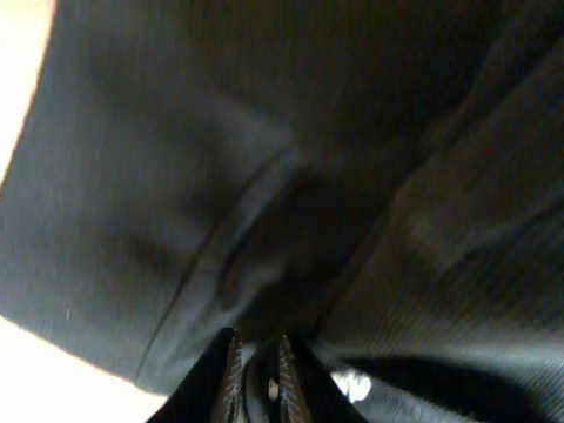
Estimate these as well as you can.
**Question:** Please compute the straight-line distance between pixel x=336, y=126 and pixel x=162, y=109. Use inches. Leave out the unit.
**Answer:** 1.6

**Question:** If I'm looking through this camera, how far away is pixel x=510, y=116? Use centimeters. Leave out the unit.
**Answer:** 8.2

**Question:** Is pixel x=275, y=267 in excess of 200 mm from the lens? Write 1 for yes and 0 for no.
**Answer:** 0

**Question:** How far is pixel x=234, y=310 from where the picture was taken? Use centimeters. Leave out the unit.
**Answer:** 11.2

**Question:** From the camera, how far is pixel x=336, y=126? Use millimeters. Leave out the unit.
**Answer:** 89

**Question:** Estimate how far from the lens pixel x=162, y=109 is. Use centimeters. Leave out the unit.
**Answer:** 9.1

